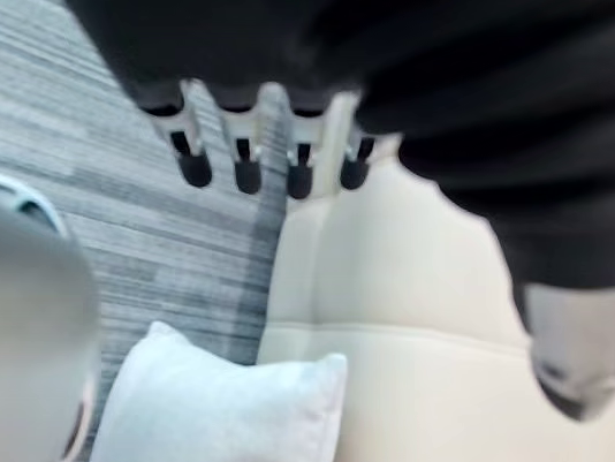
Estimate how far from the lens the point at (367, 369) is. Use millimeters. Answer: 309 mm
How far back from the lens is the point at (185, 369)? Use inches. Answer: 14.4 in
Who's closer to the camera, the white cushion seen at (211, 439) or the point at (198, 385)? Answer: the white cushion seen at (211, 439)
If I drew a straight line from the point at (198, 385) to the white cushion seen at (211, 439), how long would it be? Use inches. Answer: 2.5 in
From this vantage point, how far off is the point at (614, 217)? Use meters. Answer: 0.069 m
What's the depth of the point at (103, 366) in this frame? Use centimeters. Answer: 48.4 cm
